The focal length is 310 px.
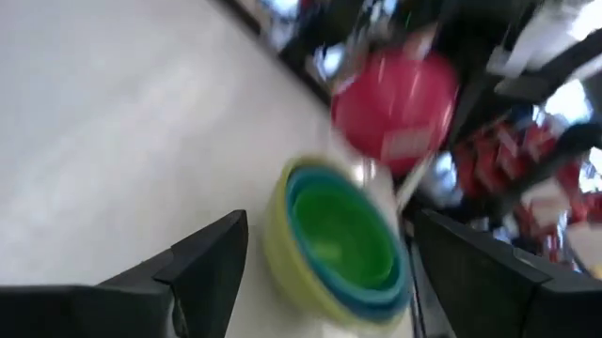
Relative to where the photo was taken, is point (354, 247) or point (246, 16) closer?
point (354, 247)

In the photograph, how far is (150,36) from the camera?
385 millimetres

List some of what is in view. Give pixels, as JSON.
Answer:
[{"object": "red bowl", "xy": [395, 104]}]

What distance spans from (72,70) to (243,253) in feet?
0.96

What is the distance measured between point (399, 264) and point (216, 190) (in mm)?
209

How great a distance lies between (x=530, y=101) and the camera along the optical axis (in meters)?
0.29

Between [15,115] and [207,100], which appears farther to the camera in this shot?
[207,100]

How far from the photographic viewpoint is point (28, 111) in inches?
9.17

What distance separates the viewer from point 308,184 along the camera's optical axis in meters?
0.32

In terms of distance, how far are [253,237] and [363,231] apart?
12.5 centimetres

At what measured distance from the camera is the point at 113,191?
0.25m

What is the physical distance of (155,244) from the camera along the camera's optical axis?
255 millimetres

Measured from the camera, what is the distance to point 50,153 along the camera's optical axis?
229 millimetres

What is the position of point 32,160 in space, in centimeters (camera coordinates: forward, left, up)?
(21.8, 19.6, 0.8)

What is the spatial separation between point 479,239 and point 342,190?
265 millimetres

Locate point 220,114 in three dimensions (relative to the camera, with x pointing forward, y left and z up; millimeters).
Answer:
(412, 113, 78)

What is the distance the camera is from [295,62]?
2.001 ft

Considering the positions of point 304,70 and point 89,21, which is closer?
point 89,21
